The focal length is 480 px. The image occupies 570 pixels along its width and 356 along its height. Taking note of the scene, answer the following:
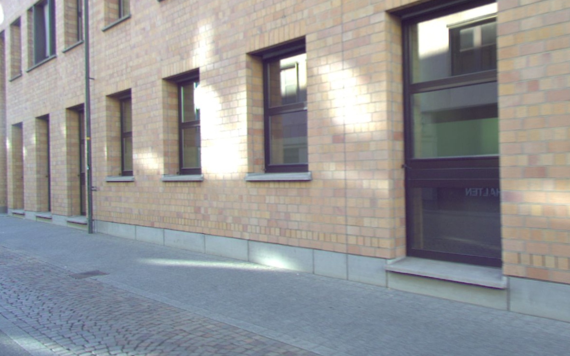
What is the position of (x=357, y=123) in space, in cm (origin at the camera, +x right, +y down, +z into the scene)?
(98, -71, 636)

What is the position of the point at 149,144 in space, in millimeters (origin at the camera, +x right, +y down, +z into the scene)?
(-2920, -721, 10921)

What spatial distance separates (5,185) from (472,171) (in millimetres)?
21423

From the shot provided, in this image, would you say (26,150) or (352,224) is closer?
(352,224)

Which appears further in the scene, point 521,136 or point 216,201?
point 216,201

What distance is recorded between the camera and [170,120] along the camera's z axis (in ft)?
35.0

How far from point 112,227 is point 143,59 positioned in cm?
416

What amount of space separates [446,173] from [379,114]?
3.68ft

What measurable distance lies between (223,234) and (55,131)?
9366 millimetres

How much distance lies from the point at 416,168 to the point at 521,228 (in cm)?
169

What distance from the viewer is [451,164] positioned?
18.6ft

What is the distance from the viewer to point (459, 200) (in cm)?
599

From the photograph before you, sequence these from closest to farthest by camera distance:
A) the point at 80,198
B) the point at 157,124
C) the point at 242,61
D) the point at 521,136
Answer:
1. the point at 521,136
2. the point at 242,61
3. the point at 157,124
4. the point at 80,198

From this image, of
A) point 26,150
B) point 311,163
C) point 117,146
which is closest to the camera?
point 311,163

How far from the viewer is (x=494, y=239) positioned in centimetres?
558

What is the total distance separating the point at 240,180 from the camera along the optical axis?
8392 millimetres

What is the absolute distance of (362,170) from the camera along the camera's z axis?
6335mm

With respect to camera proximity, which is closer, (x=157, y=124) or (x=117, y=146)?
(x=157, y=124)

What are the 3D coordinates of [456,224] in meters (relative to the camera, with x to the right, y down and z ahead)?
(2.21, 0.59, 6.00)

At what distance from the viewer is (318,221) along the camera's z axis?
22.8ft

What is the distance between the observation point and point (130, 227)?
1172 centimetres

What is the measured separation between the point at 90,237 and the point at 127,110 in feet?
10.8

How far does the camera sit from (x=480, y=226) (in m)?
5.77
